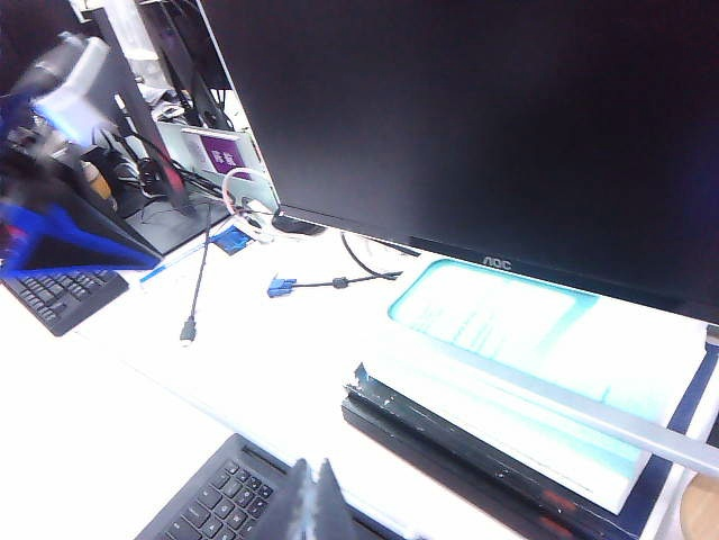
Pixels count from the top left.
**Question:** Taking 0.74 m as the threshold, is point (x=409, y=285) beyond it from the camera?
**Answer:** no

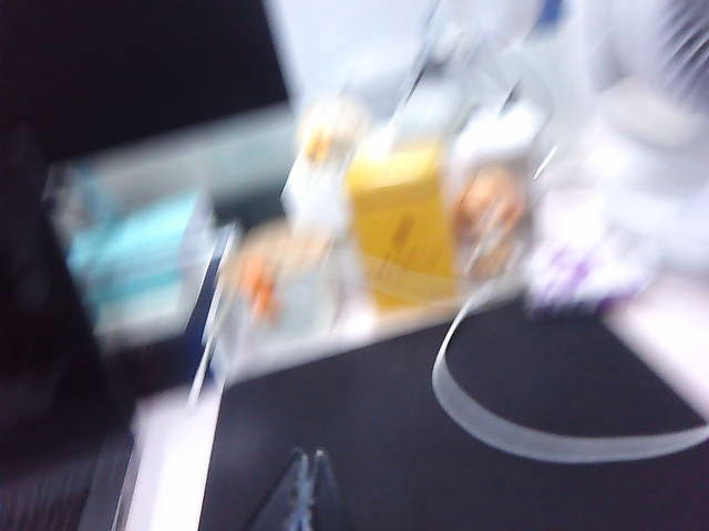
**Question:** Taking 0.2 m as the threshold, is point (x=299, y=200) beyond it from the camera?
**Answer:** yes

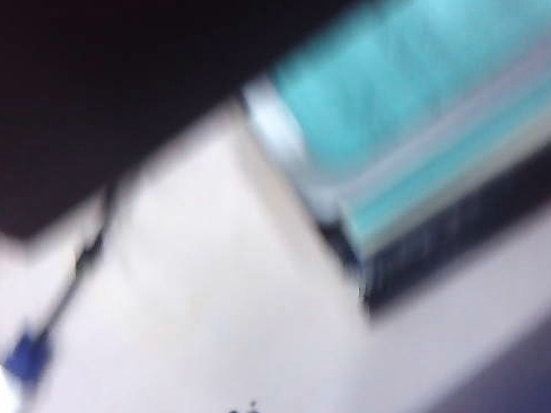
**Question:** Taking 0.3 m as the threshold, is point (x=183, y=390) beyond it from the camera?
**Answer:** yes

